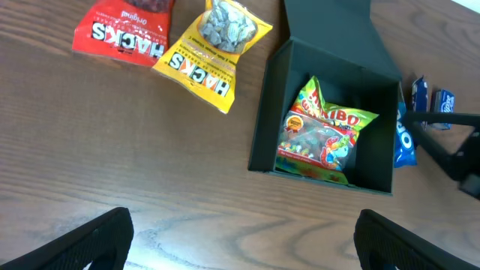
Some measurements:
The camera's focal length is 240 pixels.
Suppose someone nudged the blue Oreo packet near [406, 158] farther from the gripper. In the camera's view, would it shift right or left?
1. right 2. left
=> 1
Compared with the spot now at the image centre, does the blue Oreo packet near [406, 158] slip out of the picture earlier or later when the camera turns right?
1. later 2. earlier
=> 1
